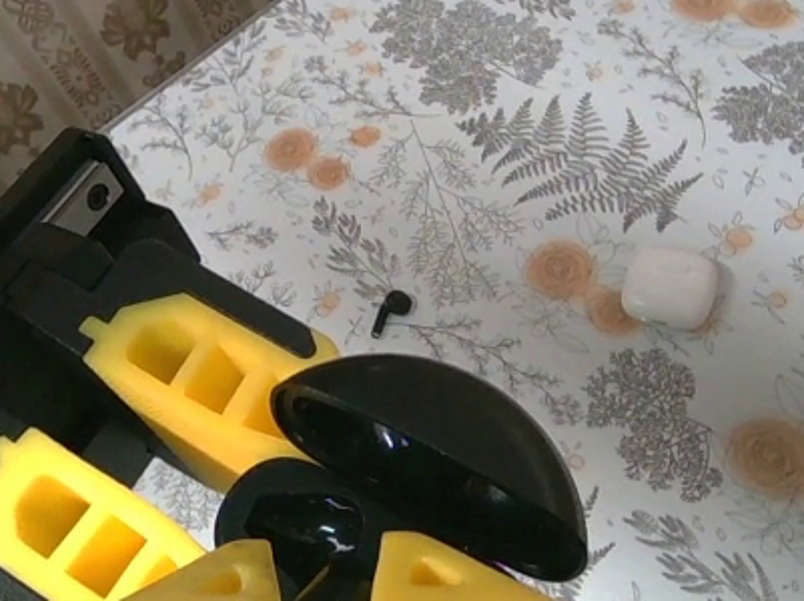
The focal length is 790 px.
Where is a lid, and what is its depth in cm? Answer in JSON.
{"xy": [414, 433], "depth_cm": 10.5}
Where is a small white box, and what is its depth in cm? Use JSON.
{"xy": [672, 285], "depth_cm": 41.6}
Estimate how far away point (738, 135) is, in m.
0.475
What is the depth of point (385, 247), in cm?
50.5
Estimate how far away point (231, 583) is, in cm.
8.1
